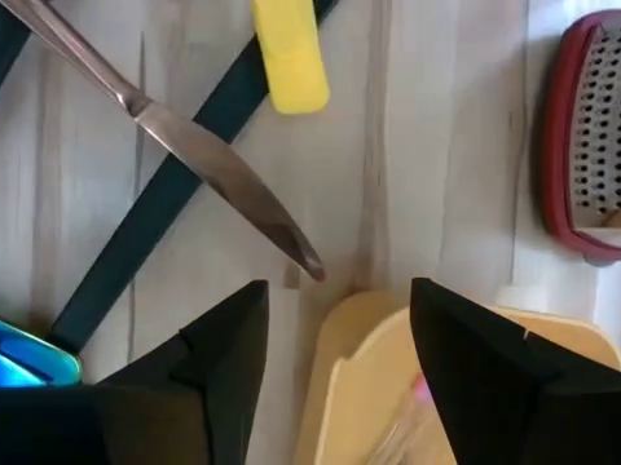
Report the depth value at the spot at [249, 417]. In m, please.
0.086 m
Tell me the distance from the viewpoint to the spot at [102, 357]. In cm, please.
20.7 cm
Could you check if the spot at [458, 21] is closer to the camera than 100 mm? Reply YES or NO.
NO
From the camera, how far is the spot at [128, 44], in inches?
7.9 in
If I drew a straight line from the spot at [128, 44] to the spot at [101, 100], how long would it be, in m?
0.030 m
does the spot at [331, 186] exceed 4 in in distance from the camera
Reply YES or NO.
YES
